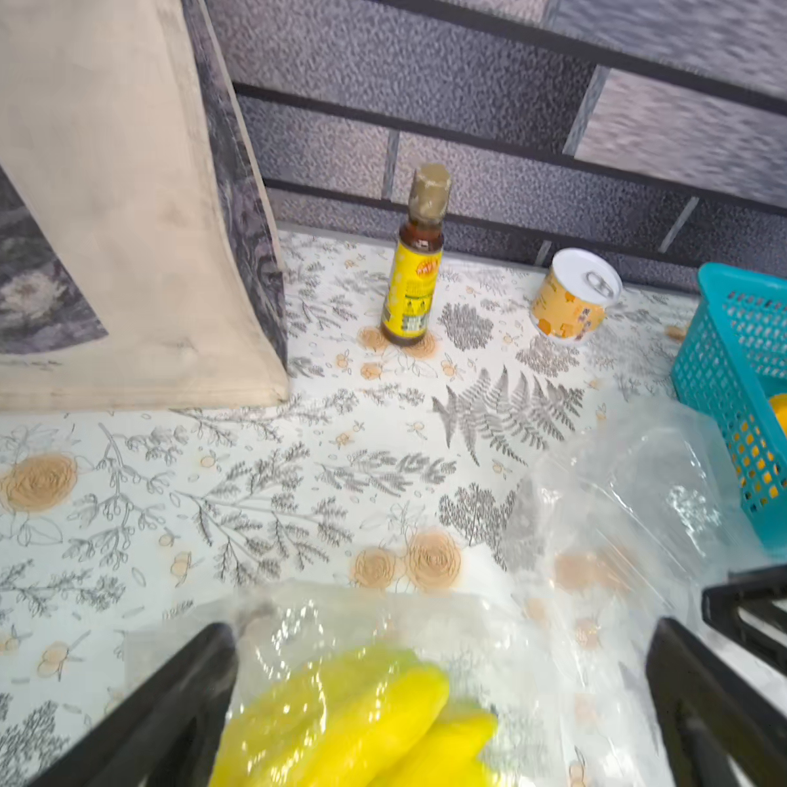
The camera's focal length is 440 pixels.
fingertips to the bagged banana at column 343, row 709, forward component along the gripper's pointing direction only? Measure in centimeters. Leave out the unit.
5.8
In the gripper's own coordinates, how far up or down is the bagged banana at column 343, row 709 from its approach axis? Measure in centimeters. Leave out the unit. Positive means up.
-12.7
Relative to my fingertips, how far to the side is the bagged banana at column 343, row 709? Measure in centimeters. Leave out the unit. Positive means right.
-4.2
